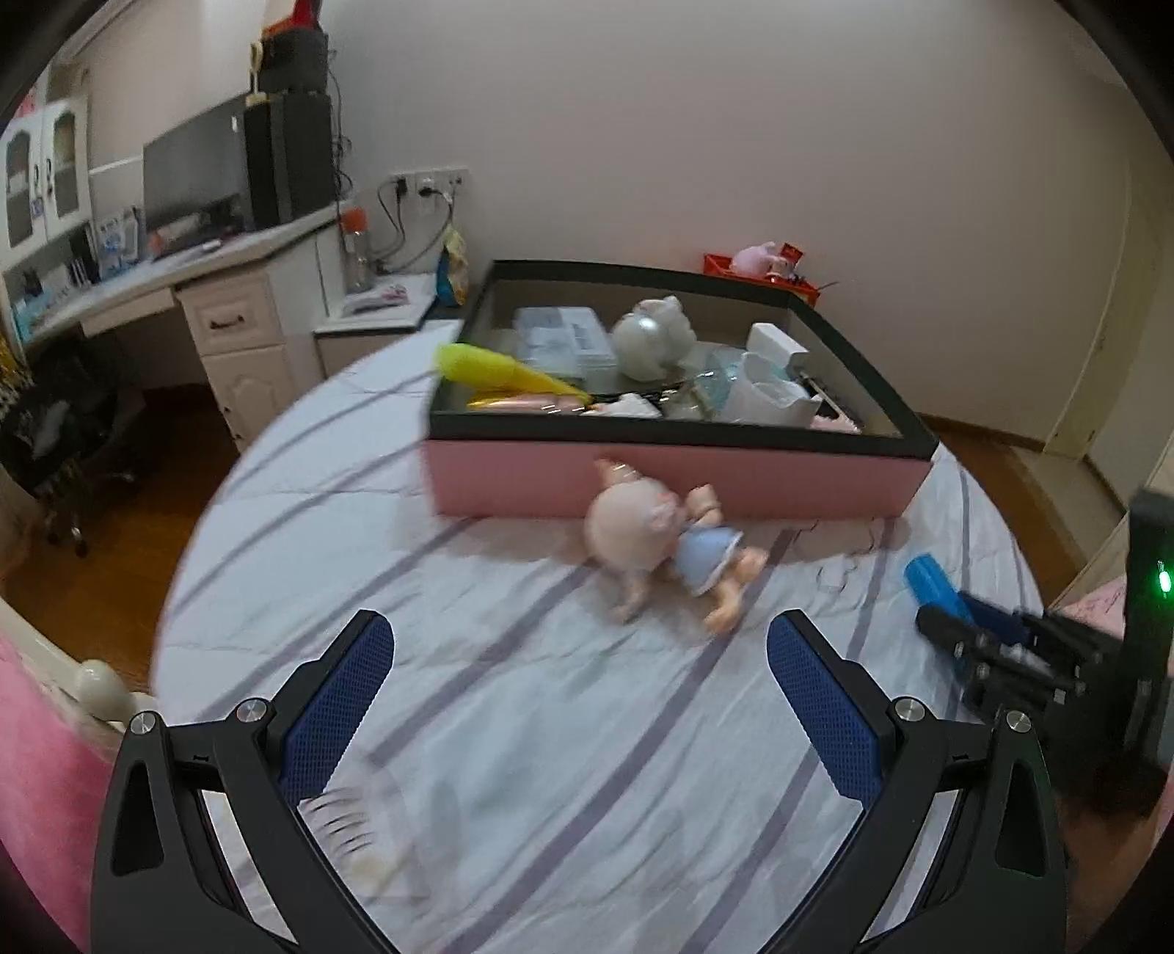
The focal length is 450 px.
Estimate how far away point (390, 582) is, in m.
0.183
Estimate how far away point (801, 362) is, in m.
0.299
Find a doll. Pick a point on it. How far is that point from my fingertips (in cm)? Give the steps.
Where the fingertips would meet: pixel (574, 600), depth ~ 13.1 cm
Doll: pixel (637, 528), depth ~ 17.4 cm
Forward = object depth - fingertip depth = 17.4 - 13.1 = 4.3 cm
Right of the fingertips ~ 2.4 cm
Down from the fingertips ~ -1.7 cm
Straight-line distance = sqrt(forward**2 + right**2 + down**2) = sqrt(4.3**2 + 2.4**2 + (-1.7)**2) = 5.2 cm
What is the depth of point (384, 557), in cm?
19.2
